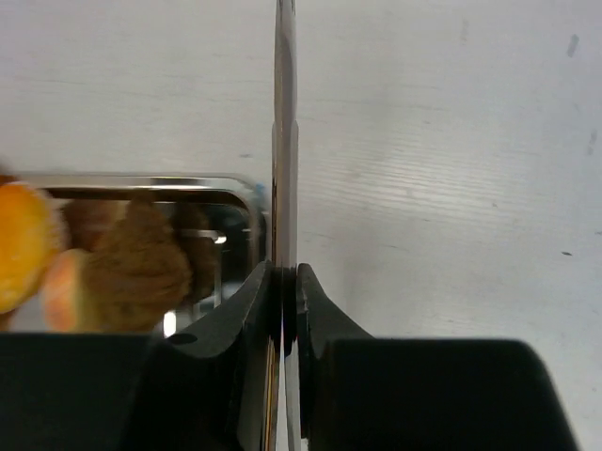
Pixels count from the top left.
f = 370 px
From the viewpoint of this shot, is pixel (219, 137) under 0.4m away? yes
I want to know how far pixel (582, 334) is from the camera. 0.227m
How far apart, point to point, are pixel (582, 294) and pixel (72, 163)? 0.390m
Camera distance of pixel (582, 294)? 0.226m
